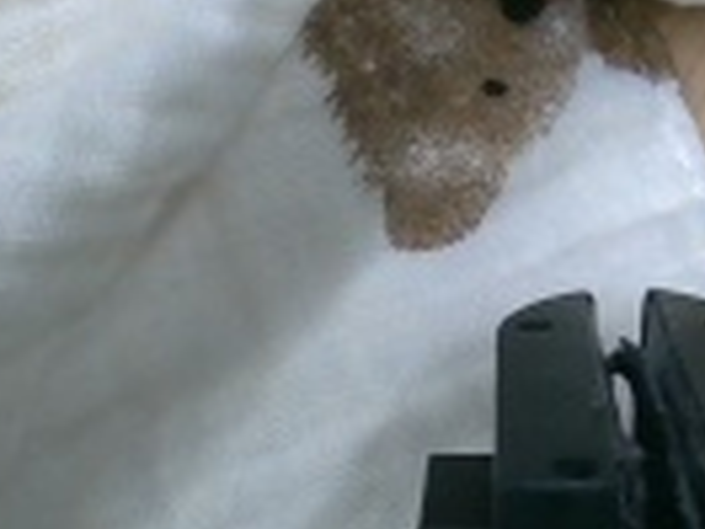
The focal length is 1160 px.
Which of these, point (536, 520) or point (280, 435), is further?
point (280, 435)

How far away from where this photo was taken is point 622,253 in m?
0.105

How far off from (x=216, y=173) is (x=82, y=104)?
0.012 m

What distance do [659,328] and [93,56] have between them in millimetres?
54

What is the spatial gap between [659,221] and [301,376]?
0.118ft

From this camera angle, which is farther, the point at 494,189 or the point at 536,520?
the point at 494,189

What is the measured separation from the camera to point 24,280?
0.328 feet

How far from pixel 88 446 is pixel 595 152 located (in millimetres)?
53

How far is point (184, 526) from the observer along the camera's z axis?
0.317ft

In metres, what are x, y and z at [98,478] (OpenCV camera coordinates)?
(-0.020, 0.018, 0.098)

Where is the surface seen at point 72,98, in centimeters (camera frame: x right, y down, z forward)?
(-2.3, -1.3, 10.5)

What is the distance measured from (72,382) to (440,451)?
3.1 centimetres

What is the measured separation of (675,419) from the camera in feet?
0.281

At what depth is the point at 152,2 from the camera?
0.355ft

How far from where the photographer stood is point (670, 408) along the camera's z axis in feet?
0.286

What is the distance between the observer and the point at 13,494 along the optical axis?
3.82 inches

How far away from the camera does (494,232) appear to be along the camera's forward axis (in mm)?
106

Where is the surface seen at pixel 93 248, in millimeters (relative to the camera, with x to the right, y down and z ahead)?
(-21, -1, 103)

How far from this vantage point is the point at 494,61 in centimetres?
11.5

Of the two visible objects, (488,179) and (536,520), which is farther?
(488,179)
